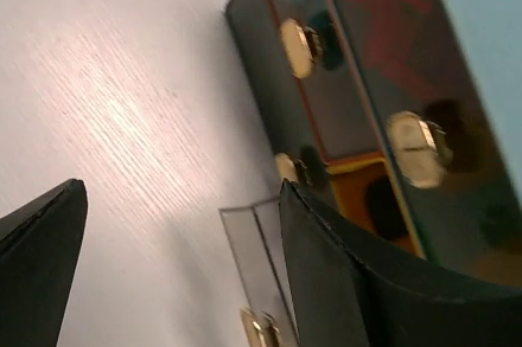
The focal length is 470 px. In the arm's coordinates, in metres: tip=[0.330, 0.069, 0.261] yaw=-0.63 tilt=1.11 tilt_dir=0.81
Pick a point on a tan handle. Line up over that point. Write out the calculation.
Tan handle: at (263, 335)
Spot straight below the gripper: (114, 219)
Offset right in the image ≈ 0.076 m
Offset up in the image ≈ -0.068 m
Image right, in the arm's axes = (cos(yaw), sin(yaw)) = (cos(-0.63), sin(-0.63)) = (0.808, -0.589)
Image up, in the arm's axes = (-sin(yaw), cos(yaw)) = (0.589, 0.808)
Move = offset right * image right + offset up * image up = 0.076 * (0.808, -0.589) + (-0.068) * (0.589, 0.808) = (0.021, -0.100) m
Target = tip + move = (0.330, 0.069) + (0.021, -0.100) = (0.351, -0.031) m
Length of the move = sqrt(0.021^2 + (-0.100)^2) = 0.102 m
Lined up before moving (within 0.02 m)? 0.102 >= 0.02, so no
